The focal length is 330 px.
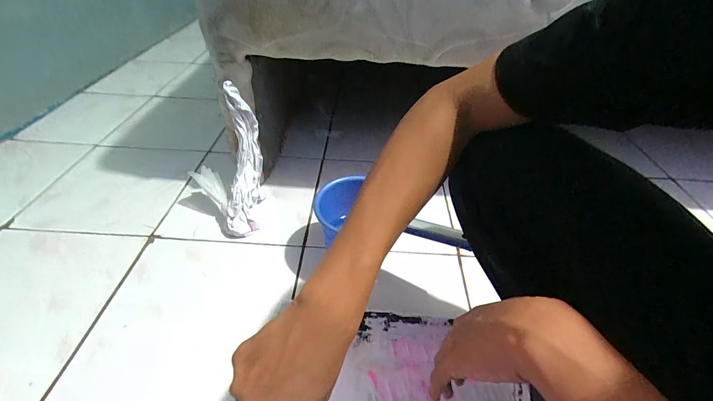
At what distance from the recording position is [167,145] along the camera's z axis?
852mm

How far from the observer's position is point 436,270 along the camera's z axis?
652 mm

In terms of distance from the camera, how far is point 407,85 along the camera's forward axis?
648mm

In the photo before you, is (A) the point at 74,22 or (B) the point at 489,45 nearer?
(B) the point at 489,45

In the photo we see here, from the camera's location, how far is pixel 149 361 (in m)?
0.487

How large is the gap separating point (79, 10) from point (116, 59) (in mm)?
193

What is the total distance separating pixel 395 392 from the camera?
43.7 centimetres

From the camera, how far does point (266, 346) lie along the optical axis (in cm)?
26.0

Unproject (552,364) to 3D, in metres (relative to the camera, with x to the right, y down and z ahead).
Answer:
(0.110, 0.092, 0.188)

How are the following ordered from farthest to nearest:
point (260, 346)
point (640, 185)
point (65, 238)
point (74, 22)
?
1. point (74, 22)
2. point (65, 238)
3. point (640, 185)
4. point (260, 346)

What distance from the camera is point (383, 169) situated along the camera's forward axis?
304mm

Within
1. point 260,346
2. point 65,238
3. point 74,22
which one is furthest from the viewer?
point 74,22

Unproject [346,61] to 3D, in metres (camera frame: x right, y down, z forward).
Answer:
(-0.018, -0.242, 0.582)

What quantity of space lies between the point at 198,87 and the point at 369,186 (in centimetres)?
92.0

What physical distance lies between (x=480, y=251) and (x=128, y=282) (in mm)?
573

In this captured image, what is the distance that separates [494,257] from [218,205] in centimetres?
53.3

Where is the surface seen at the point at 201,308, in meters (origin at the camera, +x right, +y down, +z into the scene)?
(-0.259, 0.180, 0.560)

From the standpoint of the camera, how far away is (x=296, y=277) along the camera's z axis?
59.4 cm

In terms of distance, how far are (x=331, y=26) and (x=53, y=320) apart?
625 millimetres

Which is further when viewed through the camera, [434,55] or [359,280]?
[434,55]

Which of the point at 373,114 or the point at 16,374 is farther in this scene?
the point at 373,114

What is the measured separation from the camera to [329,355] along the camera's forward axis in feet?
0.827

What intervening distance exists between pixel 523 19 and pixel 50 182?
1.005 m
